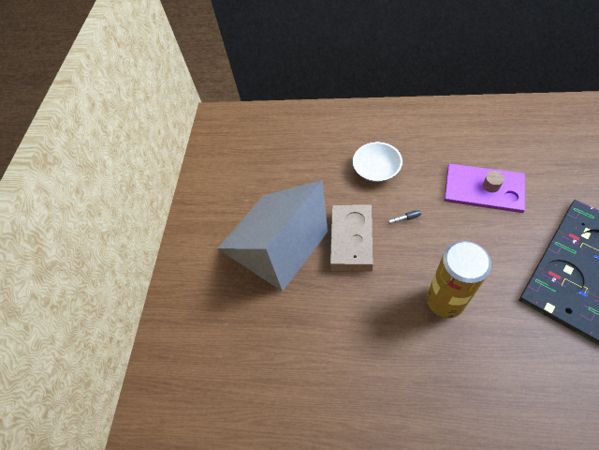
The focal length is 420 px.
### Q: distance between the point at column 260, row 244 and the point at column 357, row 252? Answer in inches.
About 6.3 inches

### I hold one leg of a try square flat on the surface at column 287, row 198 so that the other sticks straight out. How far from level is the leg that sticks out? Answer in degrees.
About 44 deg

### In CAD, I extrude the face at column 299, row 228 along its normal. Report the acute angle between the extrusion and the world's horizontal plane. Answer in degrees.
About 0 deg

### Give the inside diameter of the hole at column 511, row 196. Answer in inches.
About 0.8 inches

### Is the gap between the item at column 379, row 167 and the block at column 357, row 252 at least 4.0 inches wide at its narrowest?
No

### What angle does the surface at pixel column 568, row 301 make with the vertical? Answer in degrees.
About 90 deg

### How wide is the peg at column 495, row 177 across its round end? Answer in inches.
About 1.1 inches

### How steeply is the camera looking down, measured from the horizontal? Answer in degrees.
About 59 deg

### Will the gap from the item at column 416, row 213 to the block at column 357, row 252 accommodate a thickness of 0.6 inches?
Yes

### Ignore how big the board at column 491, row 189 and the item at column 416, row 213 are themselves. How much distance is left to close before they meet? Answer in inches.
About 1.8 inches

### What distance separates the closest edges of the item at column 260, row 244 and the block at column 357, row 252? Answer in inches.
About 0.3 inches

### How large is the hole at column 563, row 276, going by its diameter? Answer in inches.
About 2.1 inches

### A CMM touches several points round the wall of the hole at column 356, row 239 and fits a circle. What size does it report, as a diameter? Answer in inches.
About 0.7 inches

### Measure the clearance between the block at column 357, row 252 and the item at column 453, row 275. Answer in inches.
About 3.3 inches

